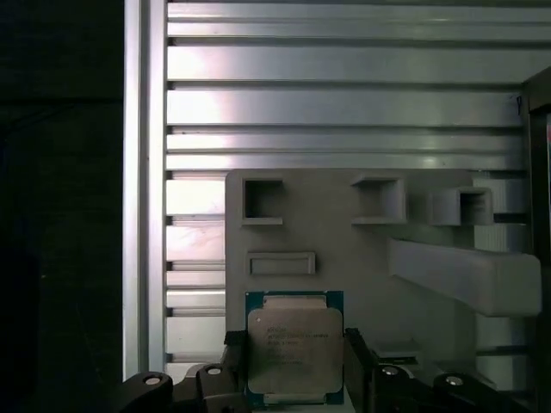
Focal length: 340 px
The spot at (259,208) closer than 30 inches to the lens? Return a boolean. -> True
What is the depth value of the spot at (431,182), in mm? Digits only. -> 300
